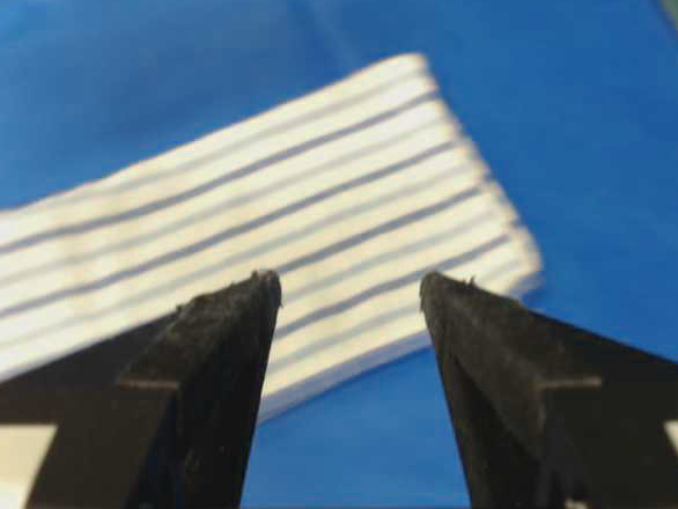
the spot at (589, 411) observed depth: 8 cm.
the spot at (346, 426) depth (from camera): 32 cm.
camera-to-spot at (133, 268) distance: 34 cm.
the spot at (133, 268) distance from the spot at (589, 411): 28 cm.
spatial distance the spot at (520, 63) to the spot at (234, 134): 15 cm.
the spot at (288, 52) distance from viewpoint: 39 cm.
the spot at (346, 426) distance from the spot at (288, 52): 19 cm.
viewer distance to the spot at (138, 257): 34 cm.
